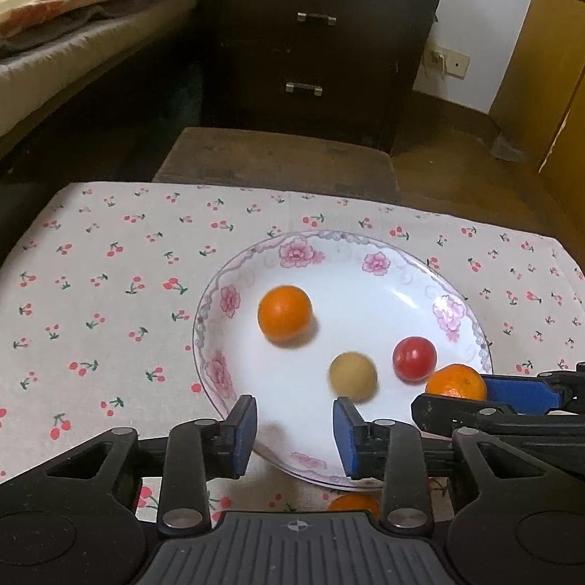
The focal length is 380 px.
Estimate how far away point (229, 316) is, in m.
0.23
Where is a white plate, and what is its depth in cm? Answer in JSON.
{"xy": [339, 251], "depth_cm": 28.0}
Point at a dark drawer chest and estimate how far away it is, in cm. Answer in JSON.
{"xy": [314, 55], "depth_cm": 77.4}
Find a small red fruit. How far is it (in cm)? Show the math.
Pixel: (414, 358)
Edge pixels: (414, 336), (414, 384)
Apparent span = 384 - 336 = 48 px
Physical span ≈ 3.0 cm
Distance = focal length * physical span / apparent span = 380 * 3.0 / 48 = 23.8 cm
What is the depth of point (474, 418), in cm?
14.0
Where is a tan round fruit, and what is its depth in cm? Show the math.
Pixel: (352, 377)
Edge pixels: (328, 380), (377, 374)
Apparent span = sqrt((377 - 328)^2 + (380 - 374)^2) = 49 px
Physical span ≈ 2.9 cm
Distance = focal length * physical span / apparent span = 380 * 2.9 / 49 = 22.5 cm
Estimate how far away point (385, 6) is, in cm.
65.9
